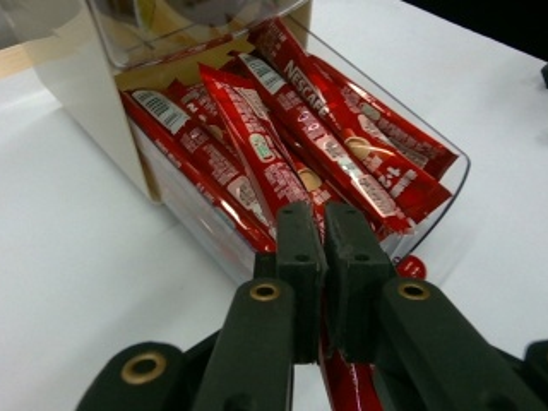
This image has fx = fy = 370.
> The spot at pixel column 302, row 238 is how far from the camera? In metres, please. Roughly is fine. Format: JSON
{"answer_m": 0.09}
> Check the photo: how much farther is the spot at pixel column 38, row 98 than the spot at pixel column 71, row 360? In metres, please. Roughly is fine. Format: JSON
{"answer_m": 0.12}
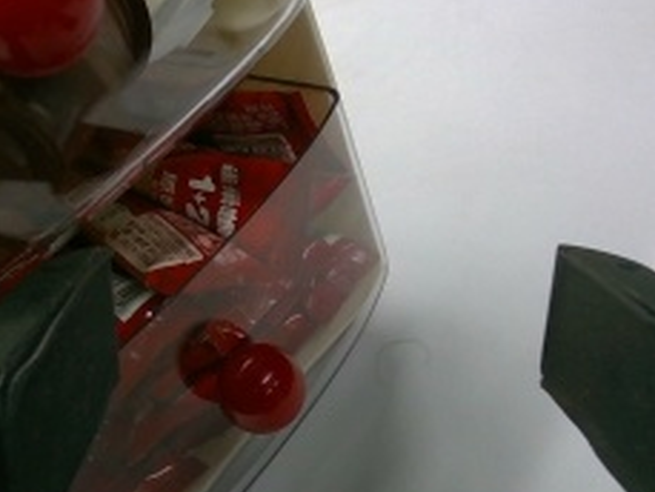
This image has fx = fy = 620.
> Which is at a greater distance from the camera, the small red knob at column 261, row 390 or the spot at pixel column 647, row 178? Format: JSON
{"answer": "spot at pixel column 647, row 178"}
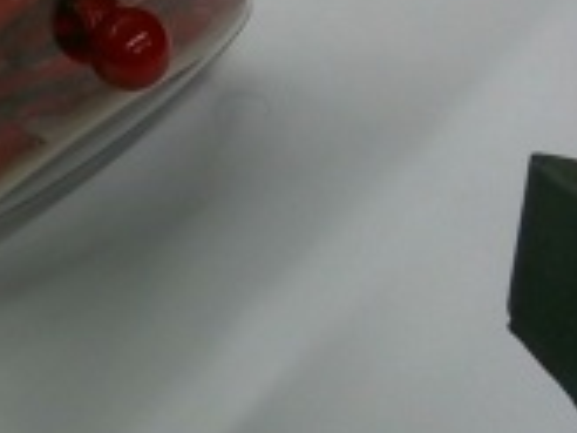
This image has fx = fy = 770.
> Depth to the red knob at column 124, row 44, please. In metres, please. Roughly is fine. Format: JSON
{"answer_m": 0.15}
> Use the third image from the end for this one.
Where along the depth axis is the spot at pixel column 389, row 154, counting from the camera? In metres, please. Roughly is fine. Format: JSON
{"answer_m": 0.19}
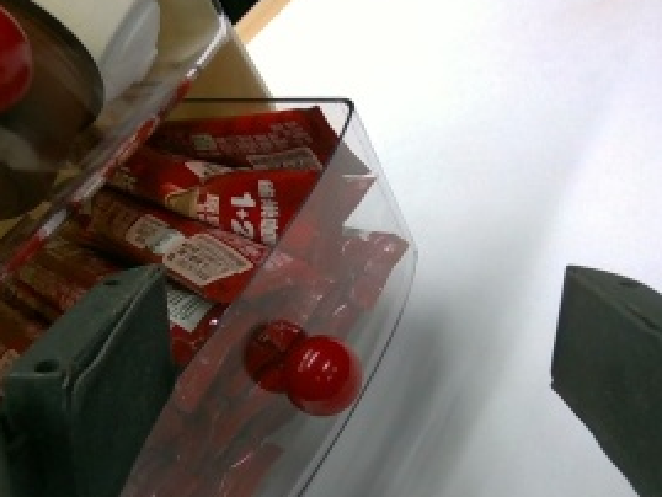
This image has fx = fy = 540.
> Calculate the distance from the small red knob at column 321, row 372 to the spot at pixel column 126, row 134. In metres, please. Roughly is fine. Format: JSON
{"answer_m": 0.07}
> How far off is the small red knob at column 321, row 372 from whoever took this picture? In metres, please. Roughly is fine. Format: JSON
{"answer_m": 0.10}
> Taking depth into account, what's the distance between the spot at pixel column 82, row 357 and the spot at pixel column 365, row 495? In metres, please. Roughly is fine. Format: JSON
{"answer_m": 0.11}
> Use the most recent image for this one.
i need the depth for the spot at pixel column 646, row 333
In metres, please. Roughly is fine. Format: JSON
{"answer_m": 0.07}
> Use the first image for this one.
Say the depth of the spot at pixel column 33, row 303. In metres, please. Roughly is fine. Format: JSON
{"answer_m": 0.20}
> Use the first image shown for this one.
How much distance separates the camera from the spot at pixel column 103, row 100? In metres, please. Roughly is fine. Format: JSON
{"answer_m": 0.18}
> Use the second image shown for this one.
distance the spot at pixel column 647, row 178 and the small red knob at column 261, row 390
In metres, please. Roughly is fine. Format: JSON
{"answer_m": 0.16}
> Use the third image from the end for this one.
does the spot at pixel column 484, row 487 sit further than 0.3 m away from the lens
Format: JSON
{"answer": false}
